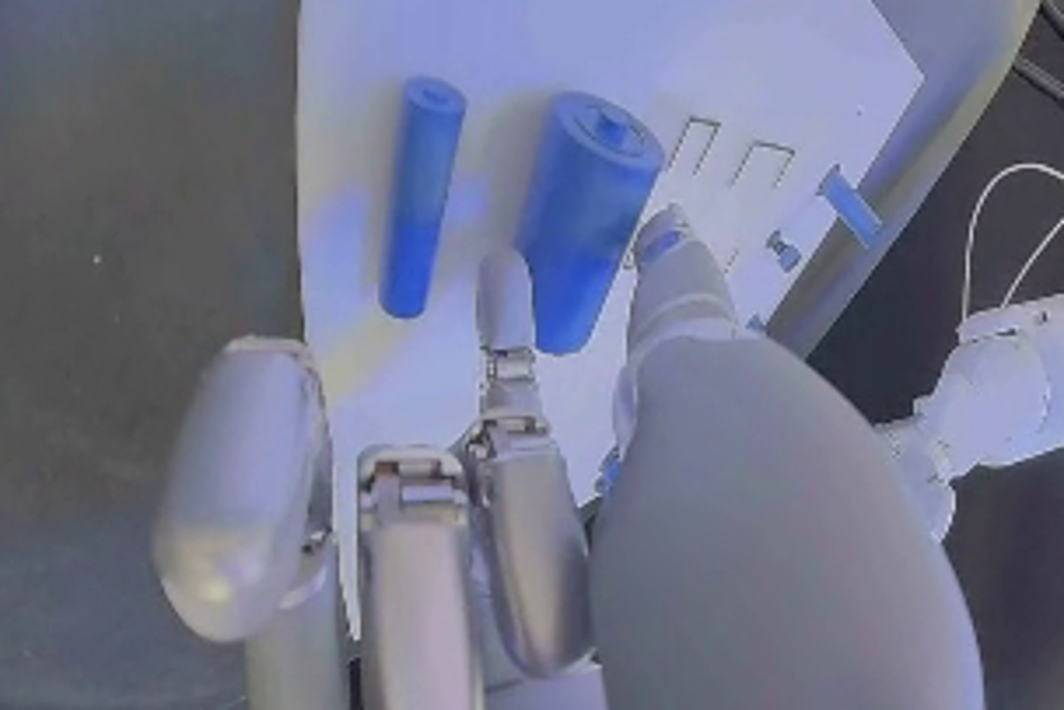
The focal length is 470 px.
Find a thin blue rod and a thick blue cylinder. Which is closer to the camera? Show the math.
Thin blue rod: at (421, 194), depth ≈ 9.7 cm
Thick blue cylinder: at (589, 218), depth ≈ 11.8 cm
Compare the depths: 9.7 < 11.8
Closer to the camera: thin blue rod
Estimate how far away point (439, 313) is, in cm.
14.8
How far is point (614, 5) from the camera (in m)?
0.110
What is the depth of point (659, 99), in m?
0.145
